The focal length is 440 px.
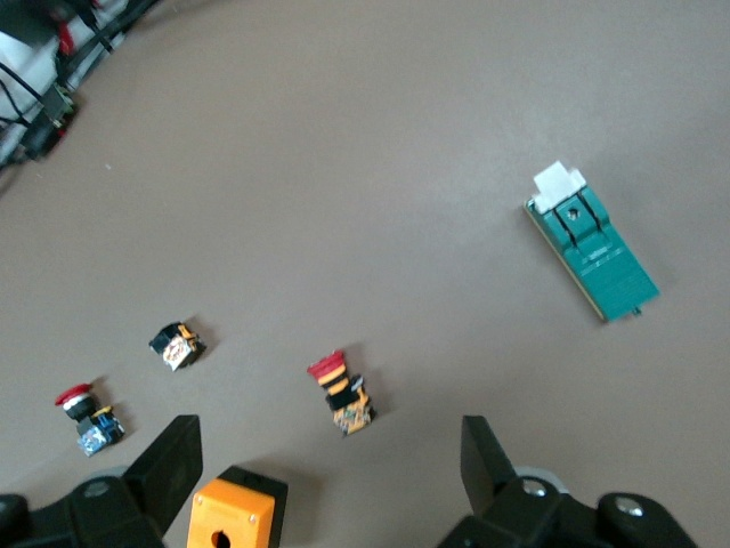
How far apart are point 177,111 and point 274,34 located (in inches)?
5.32

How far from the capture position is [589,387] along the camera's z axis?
38.6cm

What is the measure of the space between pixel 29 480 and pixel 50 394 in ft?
0.396

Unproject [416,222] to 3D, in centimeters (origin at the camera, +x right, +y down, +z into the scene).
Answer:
(4.6, -5.4, 41.9)

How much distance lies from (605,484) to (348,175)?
367 millimetres

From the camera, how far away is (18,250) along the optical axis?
550 millimetres

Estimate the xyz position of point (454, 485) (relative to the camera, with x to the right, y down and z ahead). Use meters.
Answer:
(0.082, 0.198, 0.421)

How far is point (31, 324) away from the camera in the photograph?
0.550 m

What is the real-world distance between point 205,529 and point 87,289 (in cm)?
30.8

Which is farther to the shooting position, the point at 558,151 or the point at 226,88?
the point at 226,88

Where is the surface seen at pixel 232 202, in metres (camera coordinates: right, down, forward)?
(-0.145, -0.081, 0.469)

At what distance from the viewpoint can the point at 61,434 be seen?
21.50 inches

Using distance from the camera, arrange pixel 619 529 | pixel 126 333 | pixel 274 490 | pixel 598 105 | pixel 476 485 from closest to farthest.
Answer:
pixel 619 529, pixel 476 485, pixel 598 105, pixel 274 490, pixel 126 333

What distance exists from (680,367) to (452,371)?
0.622 feet

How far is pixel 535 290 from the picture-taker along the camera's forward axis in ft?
1.293

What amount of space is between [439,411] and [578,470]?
0.131 meters

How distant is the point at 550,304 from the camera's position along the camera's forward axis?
391mm

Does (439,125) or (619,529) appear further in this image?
(439,125)

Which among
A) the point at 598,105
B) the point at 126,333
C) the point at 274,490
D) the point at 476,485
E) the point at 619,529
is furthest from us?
the point at 126,333

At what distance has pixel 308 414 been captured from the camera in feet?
1.499

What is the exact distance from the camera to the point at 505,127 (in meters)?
0.394

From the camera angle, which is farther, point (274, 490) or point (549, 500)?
point (274, 490)

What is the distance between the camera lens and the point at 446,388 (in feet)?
1.374
